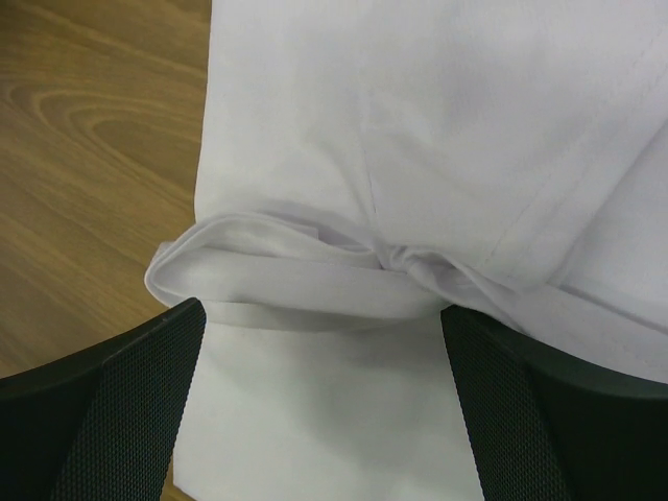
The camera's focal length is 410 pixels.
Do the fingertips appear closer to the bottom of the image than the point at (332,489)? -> no
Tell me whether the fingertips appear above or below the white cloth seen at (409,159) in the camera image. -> below
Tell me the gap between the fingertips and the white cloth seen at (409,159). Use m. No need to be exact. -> 0.06 meters
